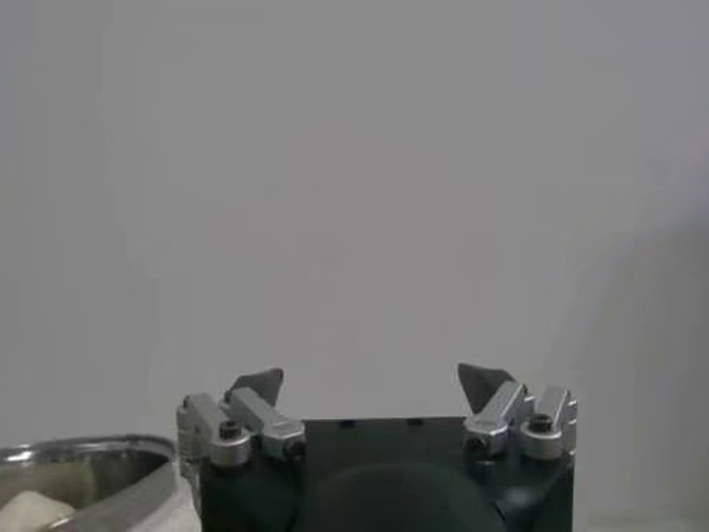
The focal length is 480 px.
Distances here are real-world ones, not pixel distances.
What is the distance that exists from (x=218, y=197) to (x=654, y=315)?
567 mm

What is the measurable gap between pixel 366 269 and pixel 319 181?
0.127 metres

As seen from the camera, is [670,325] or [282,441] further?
[670,325]

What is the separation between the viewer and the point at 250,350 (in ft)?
1.928

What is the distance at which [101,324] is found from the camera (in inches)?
23.26

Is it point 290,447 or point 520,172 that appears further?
point 520,172

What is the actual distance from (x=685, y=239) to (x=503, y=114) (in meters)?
0.280

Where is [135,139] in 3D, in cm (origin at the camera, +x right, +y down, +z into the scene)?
(-28.3, -16.3, 61.6)

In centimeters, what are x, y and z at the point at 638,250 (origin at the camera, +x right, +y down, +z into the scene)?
(36.0, -1.9, 59.4)

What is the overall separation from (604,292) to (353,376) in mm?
331

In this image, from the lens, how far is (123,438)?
0.389 metres

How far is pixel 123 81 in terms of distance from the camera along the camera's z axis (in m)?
0.623

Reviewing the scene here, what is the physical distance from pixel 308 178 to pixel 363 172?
0.232 feet

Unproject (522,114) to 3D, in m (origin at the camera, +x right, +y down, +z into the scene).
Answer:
(0.216, -0.194, 0.613)

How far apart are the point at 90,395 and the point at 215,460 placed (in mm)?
535

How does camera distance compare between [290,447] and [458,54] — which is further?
[458,54]

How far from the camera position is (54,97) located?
24.38 inches

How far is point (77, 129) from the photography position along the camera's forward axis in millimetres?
617

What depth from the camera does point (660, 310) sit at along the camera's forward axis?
23.04 inches

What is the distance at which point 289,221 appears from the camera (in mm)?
603

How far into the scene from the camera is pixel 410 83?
0.618 metres
